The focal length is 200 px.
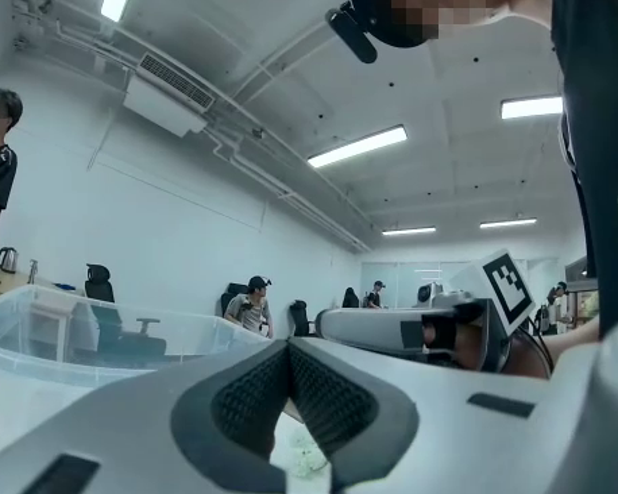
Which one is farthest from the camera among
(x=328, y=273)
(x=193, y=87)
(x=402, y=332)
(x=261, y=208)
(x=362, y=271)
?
(x=362, y=271)

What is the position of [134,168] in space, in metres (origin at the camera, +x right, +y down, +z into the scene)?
(-2.057, -0.934, 1.804)

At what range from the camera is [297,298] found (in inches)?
158.35

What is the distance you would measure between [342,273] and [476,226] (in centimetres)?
390.6

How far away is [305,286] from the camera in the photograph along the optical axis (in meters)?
4.28

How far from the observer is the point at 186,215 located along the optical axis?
238.2 centimetres

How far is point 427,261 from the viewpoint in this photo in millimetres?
5156

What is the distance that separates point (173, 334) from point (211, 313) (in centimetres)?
230.3

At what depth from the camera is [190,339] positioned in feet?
2.02

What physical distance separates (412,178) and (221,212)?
3.80 m

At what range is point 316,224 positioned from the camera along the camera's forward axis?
4766 mm

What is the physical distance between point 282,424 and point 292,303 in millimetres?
3358

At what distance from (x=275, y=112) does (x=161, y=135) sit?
5.418 feet

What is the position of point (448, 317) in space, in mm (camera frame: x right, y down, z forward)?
(98, 50, 126)

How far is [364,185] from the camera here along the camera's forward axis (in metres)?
4.49

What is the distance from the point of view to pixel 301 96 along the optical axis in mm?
2334

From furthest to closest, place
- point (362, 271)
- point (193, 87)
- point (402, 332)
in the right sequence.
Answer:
point (362, 271), point (193, 87), point (402, 332)

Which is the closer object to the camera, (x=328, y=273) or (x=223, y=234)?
(x=223, y=234)

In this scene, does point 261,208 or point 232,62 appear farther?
point 261,208

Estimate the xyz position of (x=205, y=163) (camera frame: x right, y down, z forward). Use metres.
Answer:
(-1.499, -1.222, 2.609)

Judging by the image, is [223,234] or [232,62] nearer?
[232,62]

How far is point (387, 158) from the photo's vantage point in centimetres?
347.8

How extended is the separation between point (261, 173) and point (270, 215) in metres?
1.00
